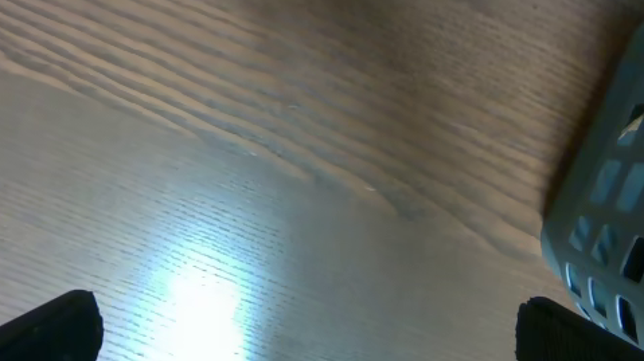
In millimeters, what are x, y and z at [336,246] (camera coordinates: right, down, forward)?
(10, 44, 296)

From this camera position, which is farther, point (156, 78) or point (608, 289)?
point (156, 78)

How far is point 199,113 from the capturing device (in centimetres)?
27.3

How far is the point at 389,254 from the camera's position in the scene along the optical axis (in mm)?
301

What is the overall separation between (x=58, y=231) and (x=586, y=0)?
0.377 metres

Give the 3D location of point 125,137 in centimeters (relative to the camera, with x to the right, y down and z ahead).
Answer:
(-12.4, -2.7, 27.0)

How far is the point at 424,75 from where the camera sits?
28.4 centimetres

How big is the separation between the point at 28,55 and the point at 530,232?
13.69 inches

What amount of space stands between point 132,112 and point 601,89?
12.24 inches

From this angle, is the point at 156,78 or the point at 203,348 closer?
the point at 156,78

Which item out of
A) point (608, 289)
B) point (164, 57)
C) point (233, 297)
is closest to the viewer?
point (608, 289)

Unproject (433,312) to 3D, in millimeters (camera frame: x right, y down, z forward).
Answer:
(78, 92, 311)

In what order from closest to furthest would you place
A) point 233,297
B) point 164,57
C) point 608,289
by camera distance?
point 608,289
point 164,57
point 233,297

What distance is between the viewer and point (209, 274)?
11.43 inches

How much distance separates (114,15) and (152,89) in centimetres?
4.9

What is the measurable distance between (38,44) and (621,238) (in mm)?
346

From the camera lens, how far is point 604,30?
0.292m

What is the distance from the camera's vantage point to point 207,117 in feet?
0.898

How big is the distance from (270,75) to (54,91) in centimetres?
13.4

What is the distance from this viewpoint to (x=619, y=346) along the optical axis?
0.071 meters

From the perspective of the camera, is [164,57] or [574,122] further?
[574,122]

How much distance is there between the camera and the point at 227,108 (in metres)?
0.274

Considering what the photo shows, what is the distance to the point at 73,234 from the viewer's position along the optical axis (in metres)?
0.276
